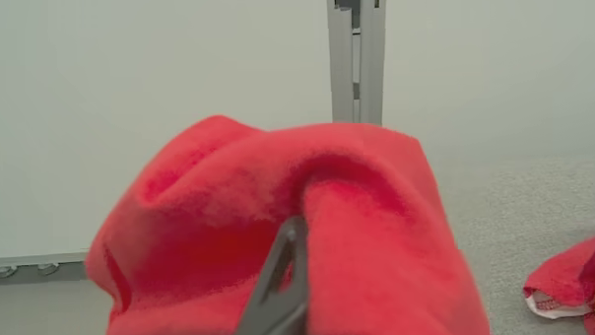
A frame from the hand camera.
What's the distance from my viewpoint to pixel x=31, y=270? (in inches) Pixel x=31, y=270 lies at roughly 38.6 inches from the camera.
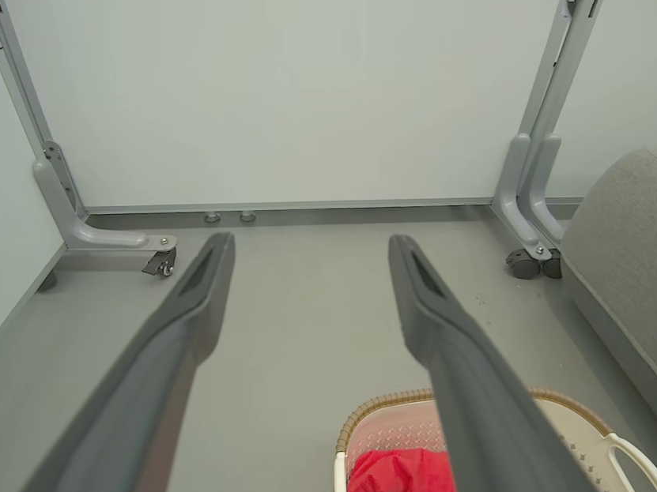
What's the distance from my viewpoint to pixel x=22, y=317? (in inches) Pixel x=22, y=317 lies at roughly 26.9 inches from the camera.
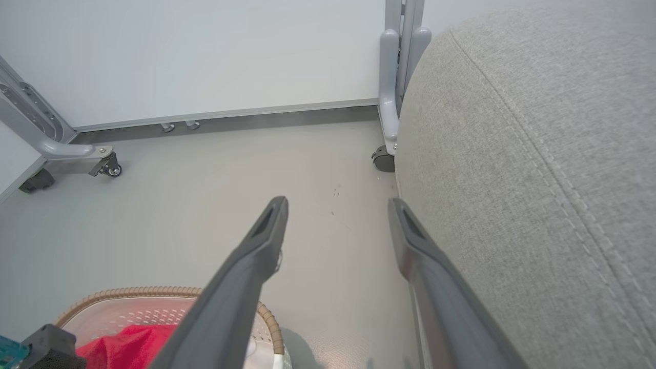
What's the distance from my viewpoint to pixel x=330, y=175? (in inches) Pixel x=330, y=175 lies at roughly 23.6 inches from the camera.
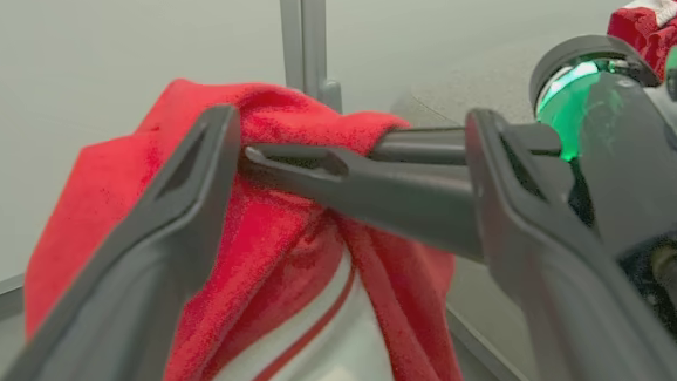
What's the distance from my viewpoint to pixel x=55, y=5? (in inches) Pixel x=55, y=5 lies at roughly 26.1 inches from the camera.
